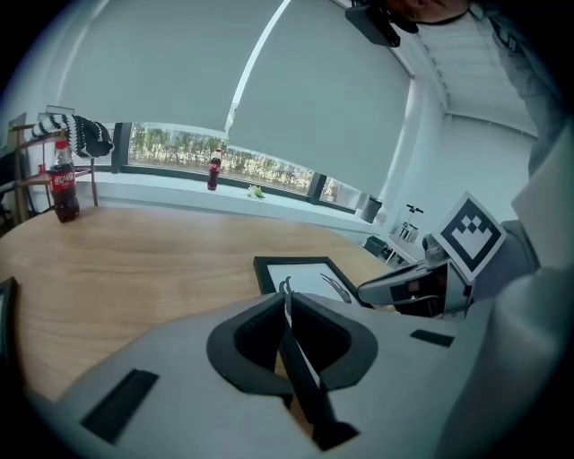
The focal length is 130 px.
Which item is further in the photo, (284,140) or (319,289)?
(284,140)

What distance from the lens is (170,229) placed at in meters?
0.208

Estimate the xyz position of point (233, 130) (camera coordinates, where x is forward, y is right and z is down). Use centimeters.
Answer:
(76.6, -35.5, -65.7)

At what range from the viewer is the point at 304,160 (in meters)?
1.042

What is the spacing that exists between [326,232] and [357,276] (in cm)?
21.1

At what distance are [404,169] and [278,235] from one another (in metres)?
1.993

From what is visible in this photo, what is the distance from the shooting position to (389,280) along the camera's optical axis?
0.134 meters

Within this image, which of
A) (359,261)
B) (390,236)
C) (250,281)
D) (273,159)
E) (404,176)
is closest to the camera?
(250,281)

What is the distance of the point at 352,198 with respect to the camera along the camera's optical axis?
5.429ft

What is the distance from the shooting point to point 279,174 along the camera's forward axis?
1183 millimetres

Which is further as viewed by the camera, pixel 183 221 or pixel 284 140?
pixel 284 140

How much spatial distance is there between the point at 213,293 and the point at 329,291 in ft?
0.523

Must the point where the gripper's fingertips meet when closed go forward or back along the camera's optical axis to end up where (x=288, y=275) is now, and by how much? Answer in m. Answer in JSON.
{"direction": "forward", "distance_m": 0.088}

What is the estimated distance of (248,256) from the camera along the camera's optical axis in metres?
0.216

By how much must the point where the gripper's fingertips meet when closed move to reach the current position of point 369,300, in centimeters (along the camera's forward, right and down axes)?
(4.2, 10.2, 4.4)

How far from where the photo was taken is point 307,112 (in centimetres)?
85.6

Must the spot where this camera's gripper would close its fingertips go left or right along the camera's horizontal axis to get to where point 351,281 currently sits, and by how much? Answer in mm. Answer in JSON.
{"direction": "right", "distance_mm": 114}

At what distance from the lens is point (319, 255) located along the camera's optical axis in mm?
292

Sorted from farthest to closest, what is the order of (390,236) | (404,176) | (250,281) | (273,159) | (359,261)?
(404,176)
(273,159)
(390,236)
(359,261)
(250,281)

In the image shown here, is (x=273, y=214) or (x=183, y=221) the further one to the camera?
(x=273, y=214)

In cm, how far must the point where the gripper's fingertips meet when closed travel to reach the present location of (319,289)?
9.8

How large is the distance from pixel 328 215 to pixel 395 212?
4.213 feet

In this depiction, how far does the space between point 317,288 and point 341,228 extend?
3.760 ft

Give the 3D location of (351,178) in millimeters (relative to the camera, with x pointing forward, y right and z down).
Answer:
(1295, 676, -511)

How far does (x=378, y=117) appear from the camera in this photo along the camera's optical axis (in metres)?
1.048

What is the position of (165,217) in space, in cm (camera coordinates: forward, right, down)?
(23.4, -25.9, -2.2)

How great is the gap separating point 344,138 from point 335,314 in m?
1.414
